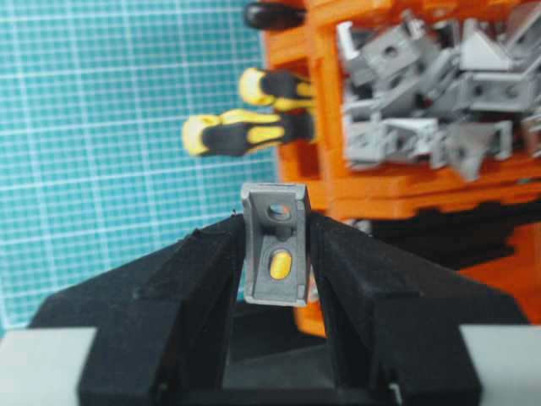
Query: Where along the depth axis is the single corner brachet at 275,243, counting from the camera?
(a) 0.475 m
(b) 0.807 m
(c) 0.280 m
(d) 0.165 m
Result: d
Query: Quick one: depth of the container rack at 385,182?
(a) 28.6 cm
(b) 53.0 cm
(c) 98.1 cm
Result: a
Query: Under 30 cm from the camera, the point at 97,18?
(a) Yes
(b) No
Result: b
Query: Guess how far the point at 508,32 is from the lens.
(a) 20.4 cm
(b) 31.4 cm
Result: b
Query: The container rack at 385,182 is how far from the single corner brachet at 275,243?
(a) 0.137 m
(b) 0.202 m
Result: a
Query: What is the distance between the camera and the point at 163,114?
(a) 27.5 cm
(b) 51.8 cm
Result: b
